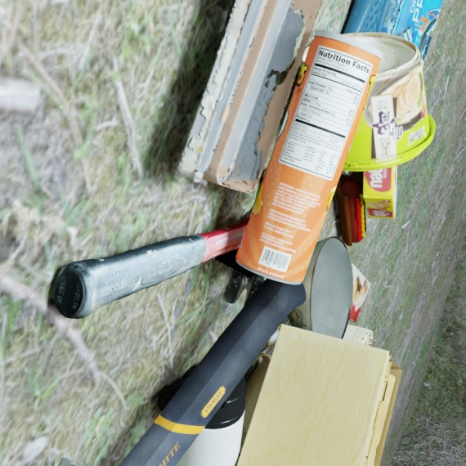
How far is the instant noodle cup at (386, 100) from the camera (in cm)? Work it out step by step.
Edge pixels: (367, 32), (393, 167)
Physical span parallel to the image plane ≈ 13.7 cm
Apparent span = √((393 − 367)² + (167 − 32)²) = 137 px
Focal length ≈ 750 px
Distance from the camera = focal length × physical span ÷ apparent span = 750 × 13.7 ÷ 137 = 75.0 cm
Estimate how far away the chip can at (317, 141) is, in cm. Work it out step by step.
Edge pixels: (350, 38), (267, 279)
Physical span parallel to the image plane ≈ 22.0 cm
Apparent span = √((350 − 267)² + (279 − 38)²) = 255 px
Distance from the camera = focal length × physical span ÷ apparent span = 750 × 22.0 ÷ 255 = 64.7 cm
